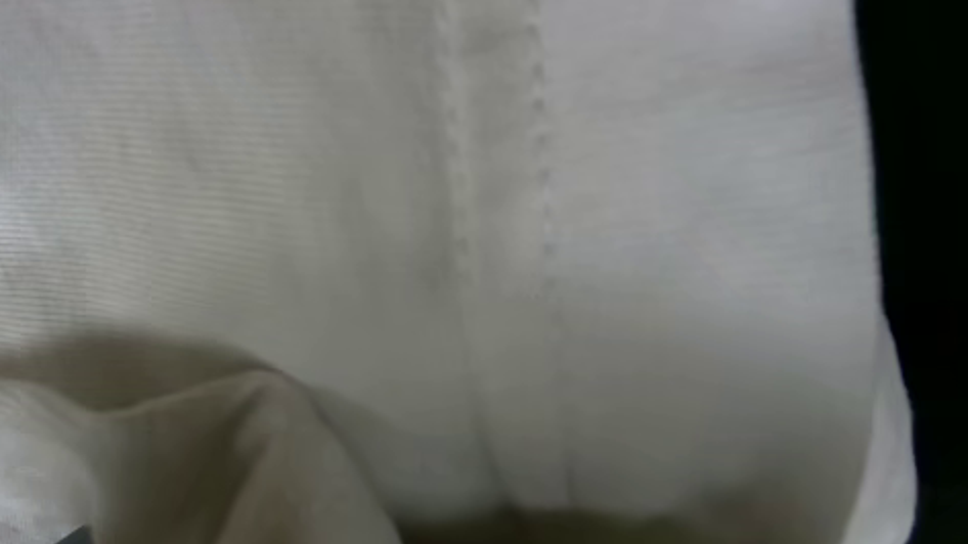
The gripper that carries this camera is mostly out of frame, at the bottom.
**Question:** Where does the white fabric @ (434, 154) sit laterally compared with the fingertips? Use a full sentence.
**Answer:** Relative to the jaws, the side-to-side position of the white fabric @ (434, 154) is 0.3 cm right.

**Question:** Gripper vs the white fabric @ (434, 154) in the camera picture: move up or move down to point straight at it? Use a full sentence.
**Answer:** In image space, the end effector points at the white fabric @ (434, 154) after moving up.

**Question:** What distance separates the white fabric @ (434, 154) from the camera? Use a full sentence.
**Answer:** Judging by eye, the white fabric @ (434, 154) is 7.1 cm from the camera.

